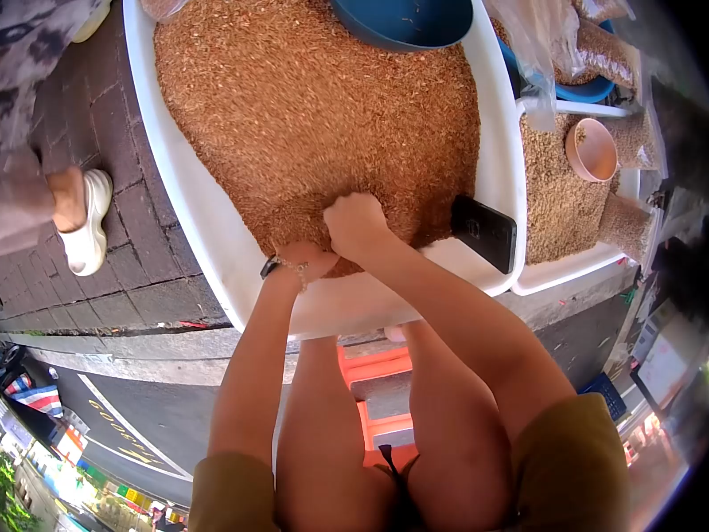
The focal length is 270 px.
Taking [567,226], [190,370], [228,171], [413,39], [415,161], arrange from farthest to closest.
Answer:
[190,370], [567,226], [415,161], [228,171], [413,39]

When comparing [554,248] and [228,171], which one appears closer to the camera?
[228,171]

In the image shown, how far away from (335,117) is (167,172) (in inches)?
8.26

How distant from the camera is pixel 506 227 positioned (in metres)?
0.30

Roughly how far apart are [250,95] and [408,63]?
182 mm

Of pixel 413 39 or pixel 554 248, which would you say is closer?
pixel 413 39

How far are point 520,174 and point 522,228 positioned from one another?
68 mm

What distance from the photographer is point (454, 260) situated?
0.40 meters

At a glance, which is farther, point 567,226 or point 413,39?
point 567,226

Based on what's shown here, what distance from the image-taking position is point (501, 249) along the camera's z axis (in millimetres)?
320

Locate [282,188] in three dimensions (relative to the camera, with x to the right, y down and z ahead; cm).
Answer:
(-10.1, -11.1, 36.8)

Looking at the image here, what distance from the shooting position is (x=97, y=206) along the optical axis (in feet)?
1.16

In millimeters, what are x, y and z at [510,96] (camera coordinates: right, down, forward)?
(176, -180, 219)

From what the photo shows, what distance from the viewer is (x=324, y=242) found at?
15.08 inches

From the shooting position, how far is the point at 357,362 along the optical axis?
2.345ft

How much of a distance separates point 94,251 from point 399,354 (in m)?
0.77

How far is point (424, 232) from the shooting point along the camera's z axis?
0.46 meters

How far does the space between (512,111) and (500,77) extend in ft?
0.13

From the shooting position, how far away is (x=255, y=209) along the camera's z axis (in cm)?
38.7

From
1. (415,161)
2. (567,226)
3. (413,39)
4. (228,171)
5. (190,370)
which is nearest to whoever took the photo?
(413,39)

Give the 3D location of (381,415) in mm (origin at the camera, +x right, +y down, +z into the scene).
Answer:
(119, 599, 983)

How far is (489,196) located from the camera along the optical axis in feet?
1.13

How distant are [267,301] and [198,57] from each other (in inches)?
11.65
